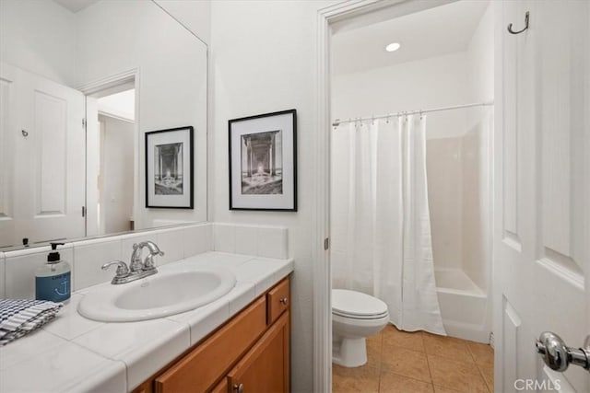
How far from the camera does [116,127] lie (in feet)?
3.40

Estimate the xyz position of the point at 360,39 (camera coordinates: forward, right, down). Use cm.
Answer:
(222, 60, -143)

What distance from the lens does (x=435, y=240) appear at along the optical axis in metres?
2.56

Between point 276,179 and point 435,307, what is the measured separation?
1721 millimetres

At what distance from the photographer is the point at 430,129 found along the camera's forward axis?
2.60 metres

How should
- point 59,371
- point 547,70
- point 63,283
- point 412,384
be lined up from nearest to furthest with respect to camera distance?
1. point 59,371
2. point 547,70
3. point 63,283
4. point 412,384

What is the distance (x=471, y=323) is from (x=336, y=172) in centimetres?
164

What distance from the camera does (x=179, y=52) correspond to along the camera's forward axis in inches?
51.9

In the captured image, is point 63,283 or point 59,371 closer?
point 59,371

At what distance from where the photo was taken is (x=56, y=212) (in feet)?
2.77

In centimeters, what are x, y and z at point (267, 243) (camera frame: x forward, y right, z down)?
(127, -14, 24)

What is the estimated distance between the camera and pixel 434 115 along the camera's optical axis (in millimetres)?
2580

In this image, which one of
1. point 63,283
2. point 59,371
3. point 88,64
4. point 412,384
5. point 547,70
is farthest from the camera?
point 412,384

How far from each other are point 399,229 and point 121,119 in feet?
6.75

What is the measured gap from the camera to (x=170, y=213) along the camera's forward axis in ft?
4.23

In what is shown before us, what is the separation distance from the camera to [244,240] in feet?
4.38

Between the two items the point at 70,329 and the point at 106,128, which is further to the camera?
the point at 106,128

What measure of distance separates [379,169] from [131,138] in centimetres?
189

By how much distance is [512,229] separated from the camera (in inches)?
28.3

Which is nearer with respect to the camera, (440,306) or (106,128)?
(106,128)

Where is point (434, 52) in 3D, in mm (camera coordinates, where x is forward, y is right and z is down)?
(2436, 1392, -1442)

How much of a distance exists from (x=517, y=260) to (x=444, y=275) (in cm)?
204

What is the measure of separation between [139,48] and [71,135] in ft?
1.76
